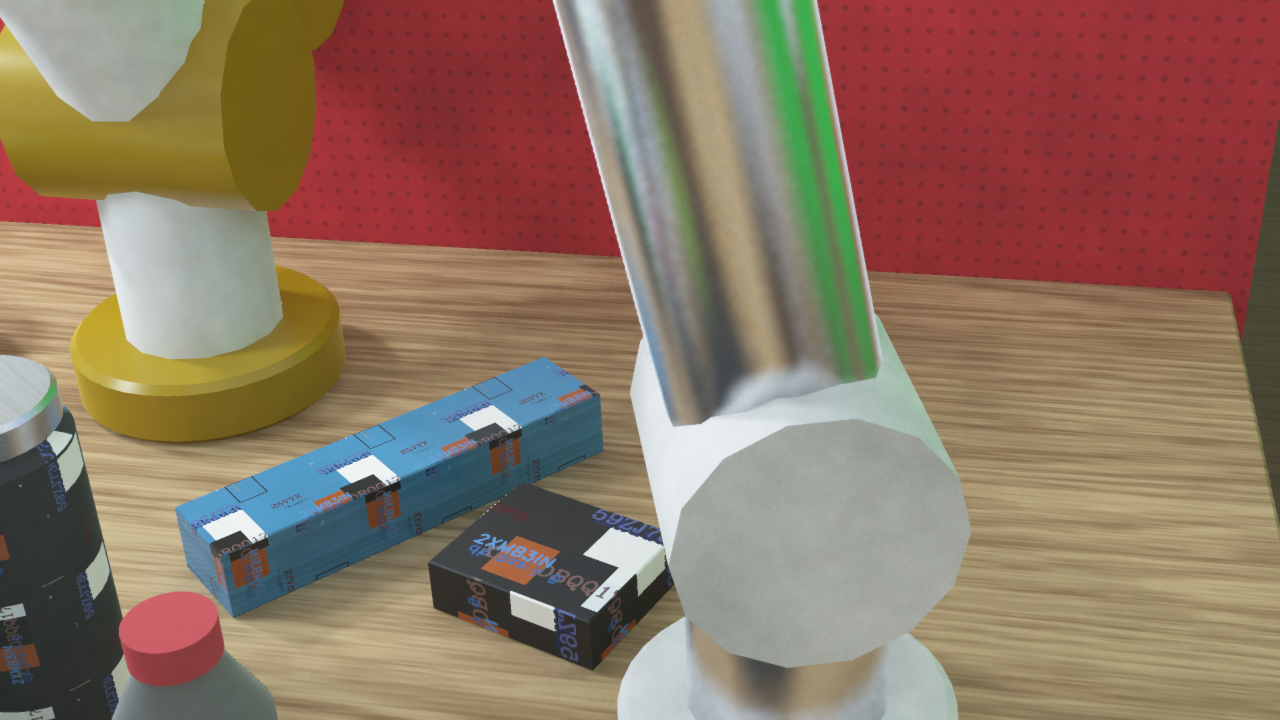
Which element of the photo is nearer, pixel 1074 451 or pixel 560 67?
pixel 1074 451

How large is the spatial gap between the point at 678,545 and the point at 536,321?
0.447m

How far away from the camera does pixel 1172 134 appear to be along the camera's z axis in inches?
36.27

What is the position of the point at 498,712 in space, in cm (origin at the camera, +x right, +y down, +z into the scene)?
(-5.7, 14.3, 68.3)

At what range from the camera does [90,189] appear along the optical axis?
2.715ft

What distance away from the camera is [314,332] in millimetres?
888

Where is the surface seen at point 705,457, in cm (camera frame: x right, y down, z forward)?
(2.0, 3.0, 52.3)

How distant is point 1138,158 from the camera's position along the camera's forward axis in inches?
36.68

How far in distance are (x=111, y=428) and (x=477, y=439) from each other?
0.211 meters

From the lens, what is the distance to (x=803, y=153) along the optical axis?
49.0 centimetres

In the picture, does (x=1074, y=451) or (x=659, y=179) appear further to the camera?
(x=1074, y=451)

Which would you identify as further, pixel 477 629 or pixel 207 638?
pixel 477 629

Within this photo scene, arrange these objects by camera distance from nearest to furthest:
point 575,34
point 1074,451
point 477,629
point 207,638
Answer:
point 575,34
point 207,638
point 477,629
point 1074,451

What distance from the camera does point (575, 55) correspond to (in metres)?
0.484

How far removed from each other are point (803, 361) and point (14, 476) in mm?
289

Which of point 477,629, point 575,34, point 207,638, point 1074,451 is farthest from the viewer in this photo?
point 1074,451

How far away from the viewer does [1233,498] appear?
31.10 inches

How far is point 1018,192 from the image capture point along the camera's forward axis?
0.956 meters

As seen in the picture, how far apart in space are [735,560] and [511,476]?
29.2cm

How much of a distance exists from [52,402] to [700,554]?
25.2 centimetres

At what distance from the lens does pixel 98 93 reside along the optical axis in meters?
0.772

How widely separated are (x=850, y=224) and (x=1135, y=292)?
0.496 metres

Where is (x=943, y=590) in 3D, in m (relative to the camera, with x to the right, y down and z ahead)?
(0.099, 0.075, 0.550)
